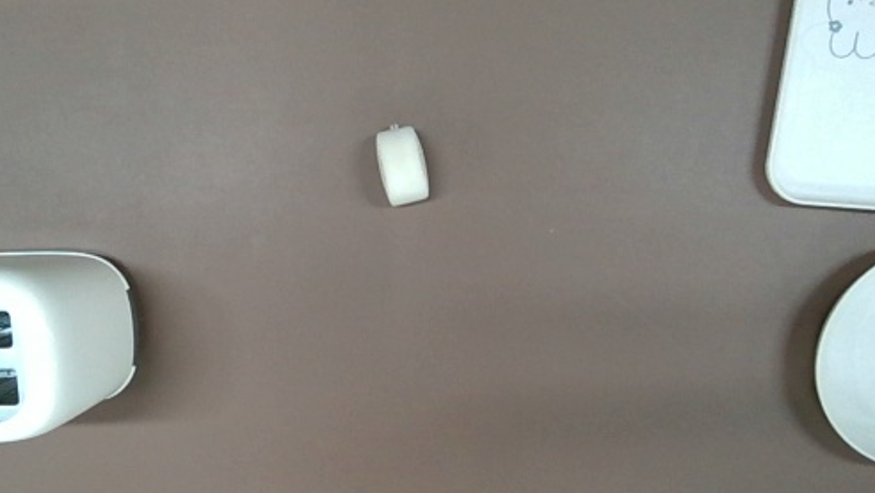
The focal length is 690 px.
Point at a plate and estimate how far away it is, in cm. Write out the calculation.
Position in the image: (868, 365)
Edge pixels: (864, 273), (864, 456)
Size in the image = 456 − 273 = 183 px
Actual size ≈ 16.2 cm
Depth = focal length × actual size ÷ size in the image = 690 × 16.2 ÷ 183 = 61.1 cm
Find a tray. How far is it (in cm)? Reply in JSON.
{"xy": [854, 68], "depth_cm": 56.7}
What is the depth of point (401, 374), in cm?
62.9
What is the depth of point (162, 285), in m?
0.63
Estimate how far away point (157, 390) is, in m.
0.64
